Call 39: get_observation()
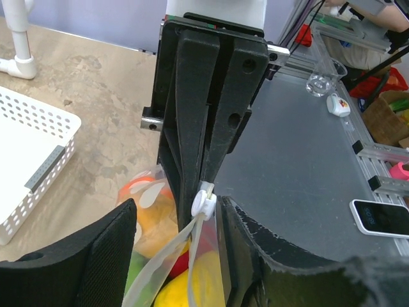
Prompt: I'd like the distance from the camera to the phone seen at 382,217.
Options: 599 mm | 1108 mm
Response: 599 mm

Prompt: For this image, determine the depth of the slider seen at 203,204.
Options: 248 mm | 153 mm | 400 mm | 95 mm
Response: 153 mm

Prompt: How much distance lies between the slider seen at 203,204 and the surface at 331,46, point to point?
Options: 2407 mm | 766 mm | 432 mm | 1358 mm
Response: 1358 mm

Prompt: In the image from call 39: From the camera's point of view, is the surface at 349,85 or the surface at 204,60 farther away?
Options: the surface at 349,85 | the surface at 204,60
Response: the surface at 349,85

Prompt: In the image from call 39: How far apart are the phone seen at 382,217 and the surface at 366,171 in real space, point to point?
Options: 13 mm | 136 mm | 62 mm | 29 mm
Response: 136 mm

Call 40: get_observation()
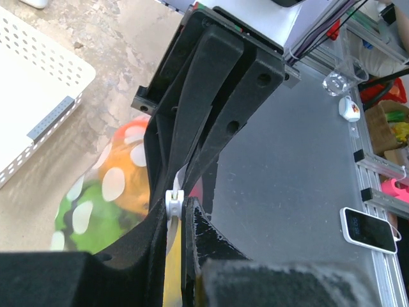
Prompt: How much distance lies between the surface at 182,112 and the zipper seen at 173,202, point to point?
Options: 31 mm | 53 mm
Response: 53 mm

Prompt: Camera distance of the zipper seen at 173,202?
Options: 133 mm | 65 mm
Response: 133 mm

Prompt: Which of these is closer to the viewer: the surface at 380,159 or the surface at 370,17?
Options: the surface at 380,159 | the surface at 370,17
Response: the surface at 380,159

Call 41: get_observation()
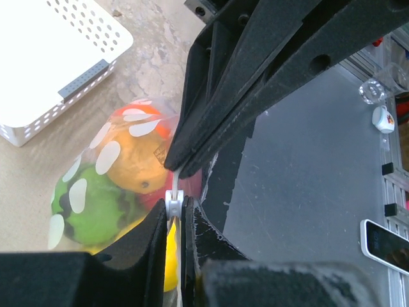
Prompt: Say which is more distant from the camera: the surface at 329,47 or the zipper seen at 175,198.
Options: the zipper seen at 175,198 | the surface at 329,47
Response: the zipper seen at 175,198

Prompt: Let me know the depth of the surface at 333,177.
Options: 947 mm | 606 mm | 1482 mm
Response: 606 mm

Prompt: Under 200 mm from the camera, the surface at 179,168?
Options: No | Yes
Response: Yes

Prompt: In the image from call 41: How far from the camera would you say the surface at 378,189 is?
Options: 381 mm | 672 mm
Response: 672 mm

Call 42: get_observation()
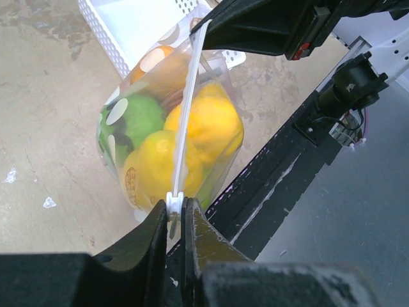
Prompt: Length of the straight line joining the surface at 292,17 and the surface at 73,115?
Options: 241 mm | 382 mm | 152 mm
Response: 382 mm

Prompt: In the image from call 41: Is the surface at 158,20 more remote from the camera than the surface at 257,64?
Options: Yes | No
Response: Yes

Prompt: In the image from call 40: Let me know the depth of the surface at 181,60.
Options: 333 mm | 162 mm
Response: 162 mm

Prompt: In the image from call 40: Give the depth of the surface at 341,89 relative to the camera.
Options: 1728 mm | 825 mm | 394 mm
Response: 825 mm

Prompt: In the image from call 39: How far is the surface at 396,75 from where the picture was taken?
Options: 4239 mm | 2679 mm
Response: 2679 mm

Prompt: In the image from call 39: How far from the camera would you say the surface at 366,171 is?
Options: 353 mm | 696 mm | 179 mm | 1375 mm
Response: 696 mm

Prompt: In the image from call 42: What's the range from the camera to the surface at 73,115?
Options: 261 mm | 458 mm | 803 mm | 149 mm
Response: 458 mm

